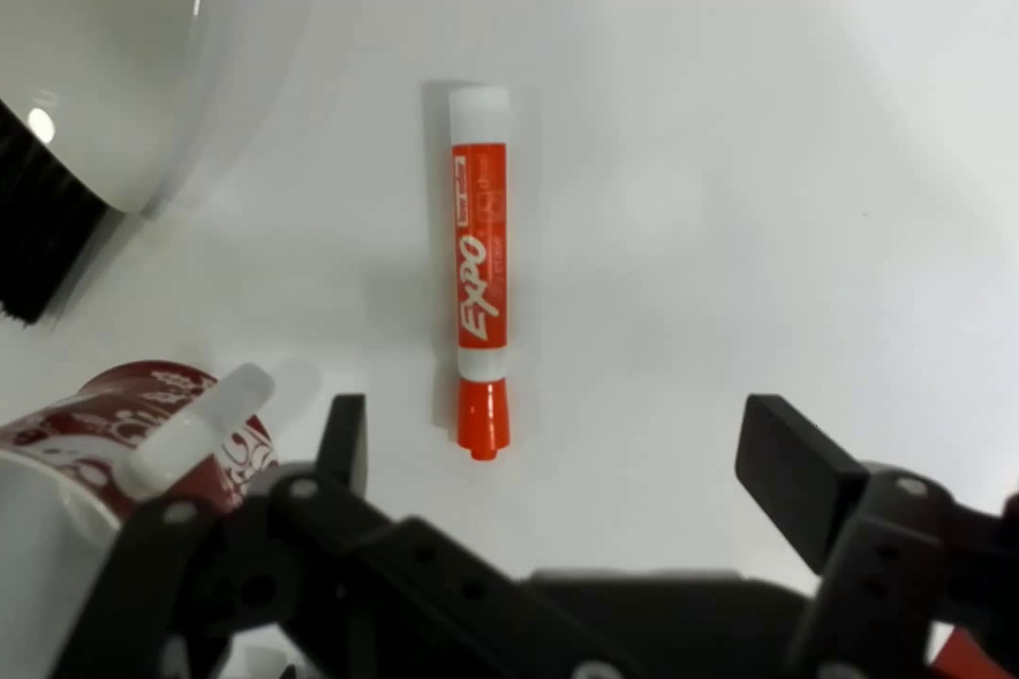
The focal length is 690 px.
Looking at this photo, what's the depth of the marker, in centimetres? Number only.
Answer: 21.5
wondering how long the marker is
(in centimetres) Number only.
Answer: 12.0
For a two-finger grasp, how wide is the marker, in centimetres? Number only.
Answer: 1.6
